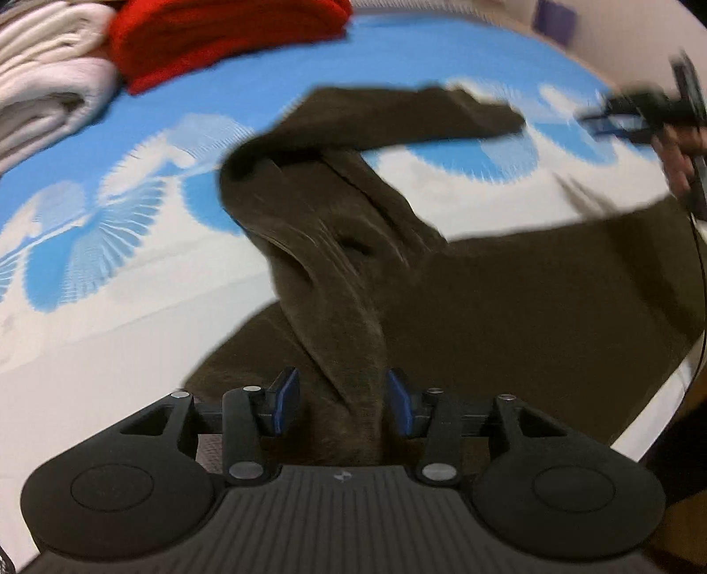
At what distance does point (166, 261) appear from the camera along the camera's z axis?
31.7 cm

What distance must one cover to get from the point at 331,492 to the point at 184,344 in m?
0.260

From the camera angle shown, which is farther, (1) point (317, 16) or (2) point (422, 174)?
(1) point (317, 16)

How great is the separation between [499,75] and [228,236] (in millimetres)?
731

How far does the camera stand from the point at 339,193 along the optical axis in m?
0.335

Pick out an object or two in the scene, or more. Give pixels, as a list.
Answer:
- brown pants [464,309]

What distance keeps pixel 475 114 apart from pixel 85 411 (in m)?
0.652

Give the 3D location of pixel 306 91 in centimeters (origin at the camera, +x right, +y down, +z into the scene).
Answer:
(-7.0, -37.0, 50.6)

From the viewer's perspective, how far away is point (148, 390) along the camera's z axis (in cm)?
24.7

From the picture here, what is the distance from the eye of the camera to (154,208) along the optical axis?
359mm

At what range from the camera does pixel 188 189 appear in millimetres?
374

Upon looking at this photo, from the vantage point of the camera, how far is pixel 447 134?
16.67 inches

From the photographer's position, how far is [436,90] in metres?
0.420

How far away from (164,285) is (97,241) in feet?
0.505

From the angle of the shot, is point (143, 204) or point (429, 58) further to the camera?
point (429, 58)

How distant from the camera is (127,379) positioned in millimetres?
251

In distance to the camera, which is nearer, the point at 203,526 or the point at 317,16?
the point at 203,526

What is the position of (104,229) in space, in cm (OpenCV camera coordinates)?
(-32.4, -9.0, 34.6)
